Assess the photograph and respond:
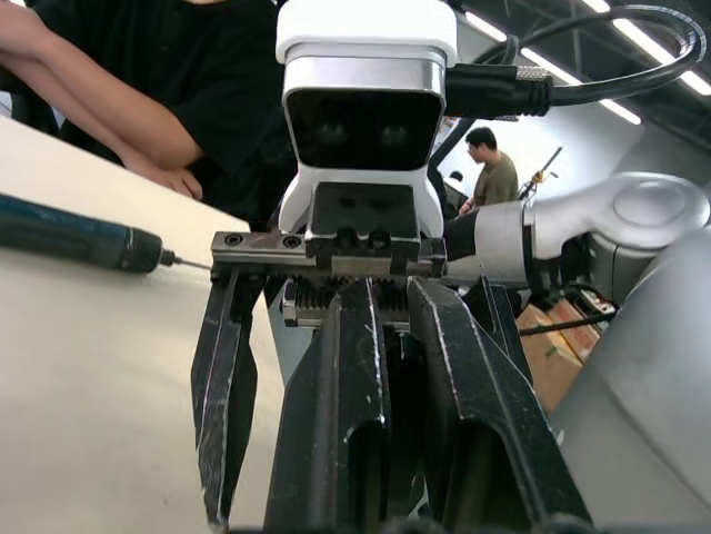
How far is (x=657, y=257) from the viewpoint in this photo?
0.24 metres

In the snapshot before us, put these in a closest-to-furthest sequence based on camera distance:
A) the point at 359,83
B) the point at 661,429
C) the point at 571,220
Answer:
the point at 359,83 → the point at 661,429 → the point at 571,220

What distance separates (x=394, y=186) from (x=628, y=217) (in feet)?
0.60

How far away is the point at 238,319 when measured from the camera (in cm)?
13.6

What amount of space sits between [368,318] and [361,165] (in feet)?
0.26

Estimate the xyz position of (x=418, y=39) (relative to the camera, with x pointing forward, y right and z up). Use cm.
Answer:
(10.1, 1.5, 5.2)

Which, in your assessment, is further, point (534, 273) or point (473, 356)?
point (534, 273)

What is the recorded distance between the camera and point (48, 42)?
2.452ft

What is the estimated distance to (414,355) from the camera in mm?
71

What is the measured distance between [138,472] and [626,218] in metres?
0.31

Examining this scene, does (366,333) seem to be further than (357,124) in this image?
No

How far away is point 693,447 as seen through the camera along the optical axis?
18.6 cm

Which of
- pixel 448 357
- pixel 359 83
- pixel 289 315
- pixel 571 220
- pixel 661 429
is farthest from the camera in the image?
pixel 571 220

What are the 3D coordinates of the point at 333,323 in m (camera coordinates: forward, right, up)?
(0.071, -0.003, -0.010)

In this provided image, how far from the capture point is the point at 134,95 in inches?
30.63

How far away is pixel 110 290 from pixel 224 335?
27.4 centimetres

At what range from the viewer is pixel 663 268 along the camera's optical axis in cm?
23.0

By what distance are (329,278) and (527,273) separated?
20.2cm

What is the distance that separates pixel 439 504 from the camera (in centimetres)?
6.5

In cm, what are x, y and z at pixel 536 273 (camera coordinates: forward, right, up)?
(29.8, 12.3, -0.7)

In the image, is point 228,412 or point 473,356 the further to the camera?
point 228,412

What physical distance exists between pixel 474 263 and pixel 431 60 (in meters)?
0.24

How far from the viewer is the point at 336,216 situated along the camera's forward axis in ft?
0.45
